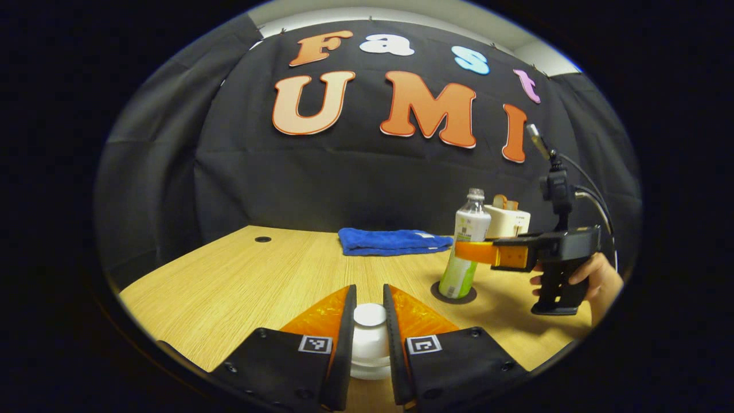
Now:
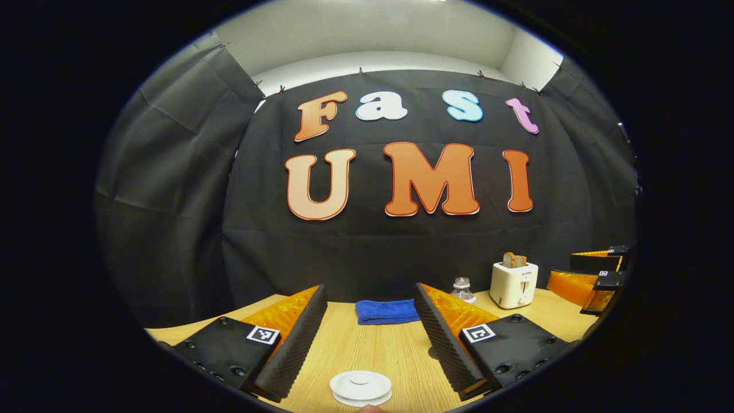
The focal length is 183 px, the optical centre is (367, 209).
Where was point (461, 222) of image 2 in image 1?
[457, 154]
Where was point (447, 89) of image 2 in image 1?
[457, 45]
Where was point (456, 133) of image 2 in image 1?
[460, 78]
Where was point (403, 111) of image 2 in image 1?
[410, 51]
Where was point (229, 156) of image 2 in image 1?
[215, 85]
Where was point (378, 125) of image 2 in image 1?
[382, 57]
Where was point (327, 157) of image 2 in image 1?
[323, 77]
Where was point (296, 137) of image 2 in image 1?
[291, 63]
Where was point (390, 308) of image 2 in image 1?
[377, 237]
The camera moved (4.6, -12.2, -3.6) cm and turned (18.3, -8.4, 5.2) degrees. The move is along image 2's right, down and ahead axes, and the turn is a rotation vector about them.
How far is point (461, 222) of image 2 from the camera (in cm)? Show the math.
Same point in image 1: (457, 154)
Lens distortion: too large to triangulate
Estimated depth ~ 60.2 cm
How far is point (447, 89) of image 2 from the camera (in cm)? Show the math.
Same point in image 1: (457, 45)
Lens distortion: too large to triangulate
Estimated depth ~ 67.5 cm
